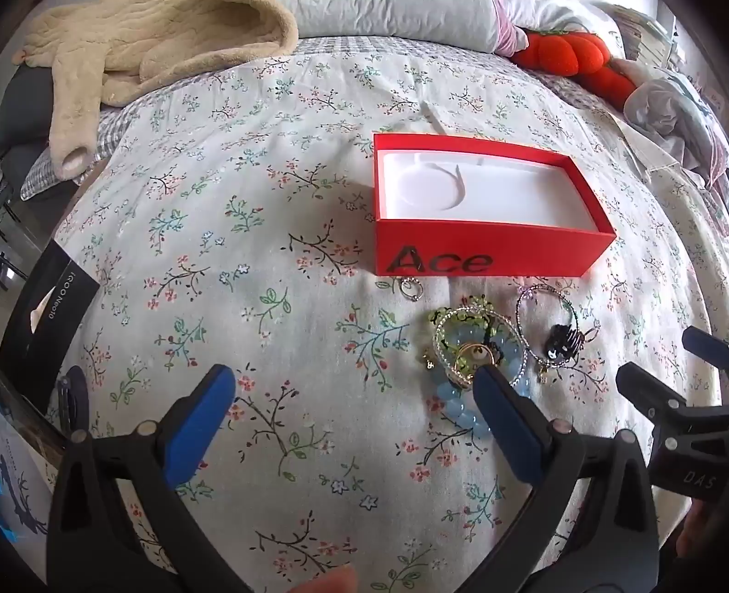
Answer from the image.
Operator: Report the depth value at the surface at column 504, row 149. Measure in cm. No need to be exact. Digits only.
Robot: 19
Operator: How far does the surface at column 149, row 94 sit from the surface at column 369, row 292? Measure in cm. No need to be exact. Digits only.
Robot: 68
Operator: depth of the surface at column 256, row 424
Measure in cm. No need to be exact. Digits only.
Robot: 14
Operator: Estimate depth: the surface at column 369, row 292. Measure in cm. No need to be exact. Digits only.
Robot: 19
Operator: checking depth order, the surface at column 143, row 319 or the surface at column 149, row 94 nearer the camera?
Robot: surface at column 143, row 319
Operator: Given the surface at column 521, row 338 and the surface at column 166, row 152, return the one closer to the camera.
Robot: surface at column 521, row 338
